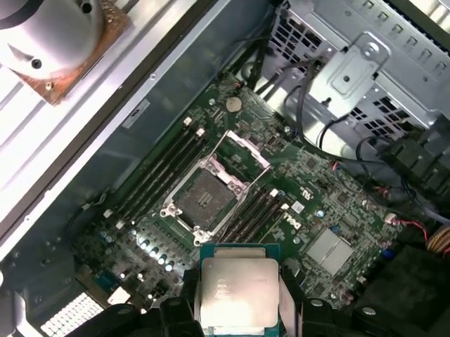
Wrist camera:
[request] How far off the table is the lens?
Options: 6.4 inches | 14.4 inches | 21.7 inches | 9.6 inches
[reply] 14.4 inches
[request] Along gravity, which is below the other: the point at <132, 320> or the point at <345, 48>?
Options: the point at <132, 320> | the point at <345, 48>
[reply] the point at <345, 48>
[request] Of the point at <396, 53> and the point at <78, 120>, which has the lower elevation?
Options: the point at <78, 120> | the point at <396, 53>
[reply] the point at <78, 120>
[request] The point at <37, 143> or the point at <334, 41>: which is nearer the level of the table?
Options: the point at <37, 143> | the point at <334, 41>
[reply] the point at <37, 143>
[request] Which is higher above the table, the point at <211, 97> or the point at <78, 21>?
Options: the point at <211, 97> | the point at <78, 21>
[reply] the point at <78, 21>
